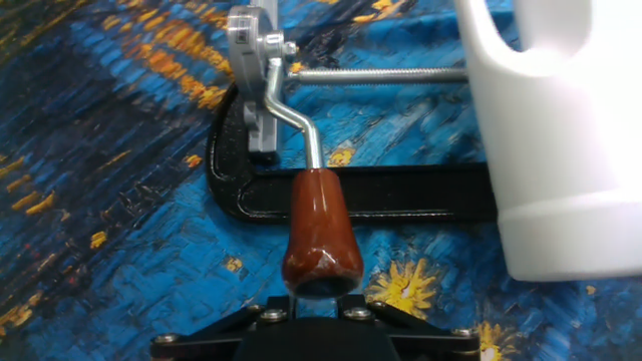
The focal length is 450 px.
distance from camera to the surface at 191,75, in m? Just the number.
0.423

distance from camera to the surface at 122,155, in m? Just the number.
0.406

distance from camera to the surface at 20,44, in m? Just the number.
0.455

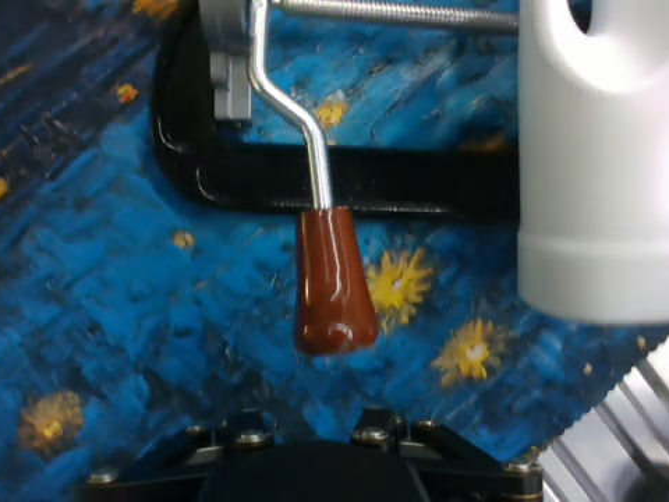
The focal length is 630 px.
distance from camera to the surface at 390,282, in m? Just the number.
0.411

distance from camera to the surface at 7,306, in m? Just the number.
0.399

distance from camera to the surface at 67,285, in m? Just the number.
0.400

